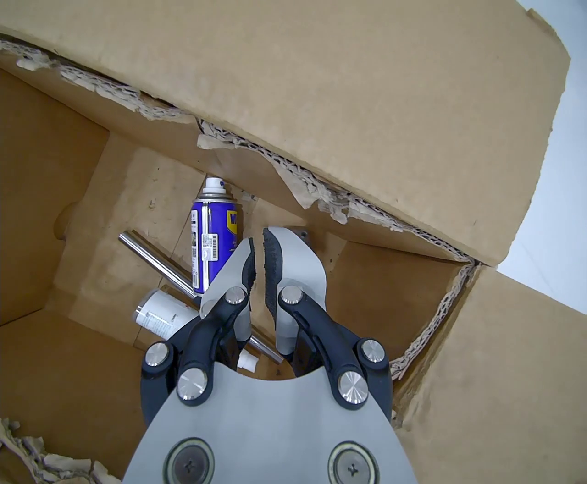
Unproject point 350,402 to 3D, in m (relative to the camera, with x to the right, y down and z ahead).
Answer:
(0.022, 0.055, 0.069)

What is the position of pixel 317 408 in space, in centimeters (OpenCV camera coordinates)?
(1.2, 5.8, 7.1)

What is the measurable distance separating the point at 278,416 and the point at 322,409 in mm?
15

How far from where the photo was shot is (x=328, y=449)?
6.3 cm

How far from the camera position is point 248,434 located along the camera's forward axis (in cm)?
6.5

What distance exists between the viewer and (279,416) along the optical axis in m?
0.069

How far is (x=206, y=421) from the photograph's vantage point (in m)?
0.067

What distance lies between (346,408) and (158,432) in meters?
0.059

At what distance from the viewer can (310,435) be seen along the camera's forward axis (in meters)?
0.066

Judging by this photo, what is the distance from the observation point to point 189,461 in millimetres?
60

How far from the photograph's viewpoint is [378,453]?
0.206 feet

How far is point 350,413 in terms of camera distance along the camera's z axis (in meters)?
0.070

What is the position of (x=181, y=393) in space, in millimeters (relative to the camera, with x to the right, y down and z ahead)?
(-32, 51, 68)

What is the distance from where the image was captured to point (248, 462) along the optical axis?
6.0 cm
